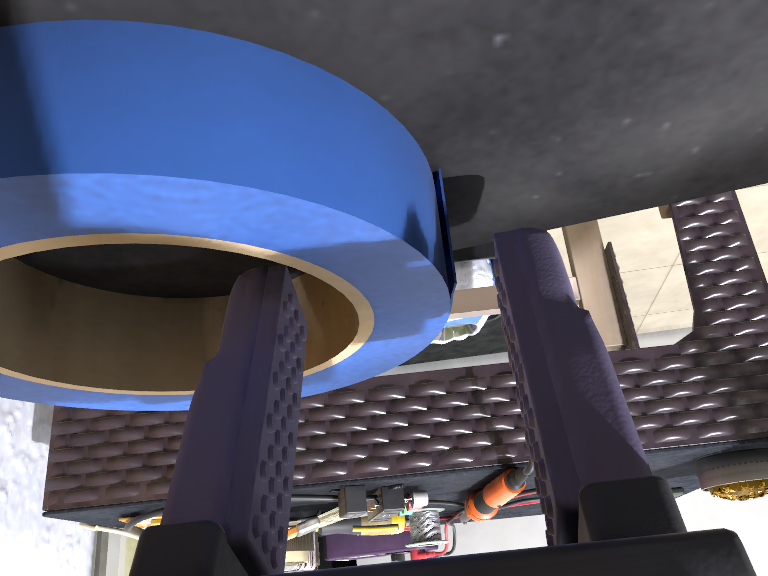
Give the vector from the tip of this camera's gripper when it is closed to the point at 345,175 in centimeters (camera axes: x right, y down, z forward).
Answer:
(-0.8, -1.5, -3.1)

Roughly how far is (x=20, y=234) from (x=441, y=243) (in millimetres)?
70

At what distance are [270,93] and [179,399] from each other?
0.101m

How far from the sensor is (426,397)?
0.514 m

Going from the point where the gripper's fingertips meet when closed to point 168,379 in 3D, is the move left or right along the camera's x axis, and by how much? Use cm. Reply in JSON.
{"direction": "left", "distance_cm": 5.5}

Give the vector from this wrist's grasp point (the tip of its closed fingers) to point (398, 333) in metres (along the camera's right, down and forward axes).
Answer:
(0.001, 0.011, 0.013)

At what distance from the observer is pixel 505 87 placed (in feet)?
0.371

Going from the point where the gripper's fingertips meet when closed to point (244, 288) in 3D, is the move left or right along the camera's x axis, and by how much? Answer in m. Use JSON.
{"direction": "left", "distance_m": 0.027}

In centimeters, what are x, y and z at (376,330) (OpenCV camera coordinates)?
(-0.2, 0.9, 14.1)

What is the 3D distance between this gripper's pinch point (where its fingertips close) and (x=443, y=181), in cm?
2.4

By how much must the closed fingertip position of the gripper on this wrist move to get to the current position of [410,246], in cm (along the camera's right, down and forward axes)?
(0.2, -0.5, -2.2)

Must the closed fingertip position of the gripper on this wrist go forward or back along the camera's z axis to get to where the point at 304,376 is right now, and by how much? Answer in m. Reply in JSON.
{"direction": "forward", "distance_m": 0.035}

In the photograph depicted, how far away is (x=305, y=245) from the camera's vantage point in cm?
10.5

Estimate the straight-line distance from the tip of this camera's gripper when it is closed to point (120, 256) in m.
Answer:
0.066

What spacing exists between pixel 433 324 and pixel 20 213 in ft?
0.259

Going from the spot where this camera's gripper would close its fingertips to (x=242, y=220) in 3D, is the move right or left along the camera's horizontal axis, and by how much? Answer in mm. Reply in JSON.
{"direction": "left", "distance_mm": 22}

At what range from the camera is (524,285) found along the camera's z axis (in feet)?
0.363

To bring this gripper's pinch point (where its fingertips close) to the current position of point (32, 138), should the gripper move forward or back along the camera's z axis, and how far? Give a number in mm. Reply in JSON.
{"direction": "back", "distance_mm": 46}

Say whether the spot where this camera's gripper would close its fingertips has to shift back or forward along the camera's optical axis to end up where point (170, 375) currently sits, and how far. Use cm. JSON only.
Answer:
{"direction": "forward", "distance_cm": 3.8}

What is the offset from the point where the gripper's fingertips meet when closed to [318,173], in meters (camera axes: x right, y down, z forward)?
(-0.011, -0.015, -0.034)
